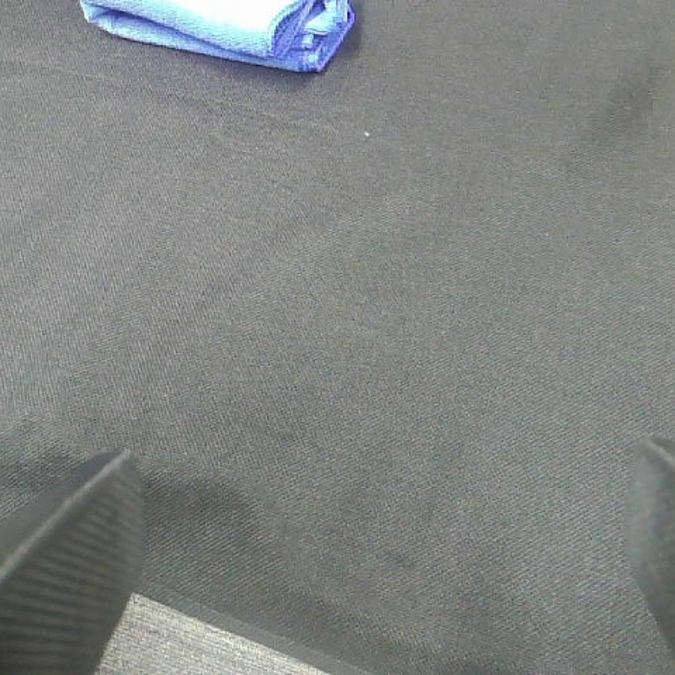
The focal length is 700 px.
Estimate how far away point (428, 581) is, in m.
0.324
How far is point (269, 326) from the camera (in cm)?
39.0
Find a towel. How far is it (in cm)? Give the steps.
Location: (221, 23)
Endpoints: (118, 36), (346, 36)
Size in the image = 346 − 118 = 228 px
Real size ≈ 16.2 cm
Distance = focal length × real size / size in the image = 700 × 16.2 / 228 = 49.7 cm
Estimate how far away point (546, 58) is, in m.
0.489
